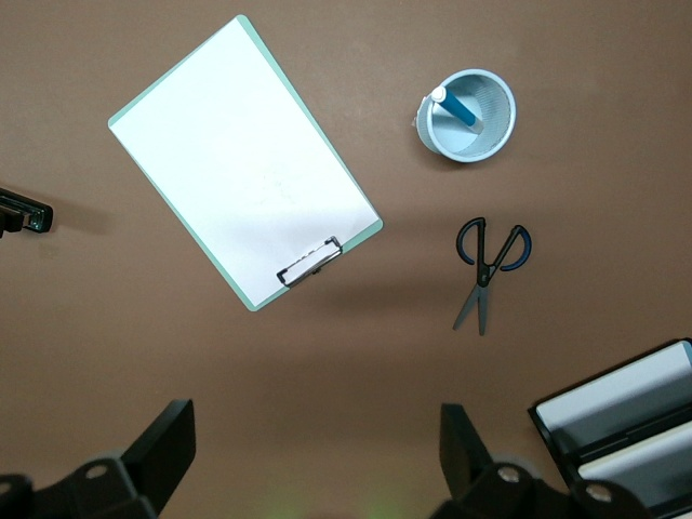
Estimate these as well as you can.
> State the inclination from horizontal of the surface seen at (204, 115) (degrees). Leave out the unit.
0
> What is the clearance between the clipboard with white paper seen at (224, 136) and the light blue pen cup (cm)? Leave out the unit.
9.3
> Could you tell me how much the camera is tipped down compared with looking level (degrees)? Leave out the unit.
76
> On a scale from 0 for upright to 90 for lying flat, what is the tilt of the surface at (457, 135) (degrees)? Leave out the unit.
87
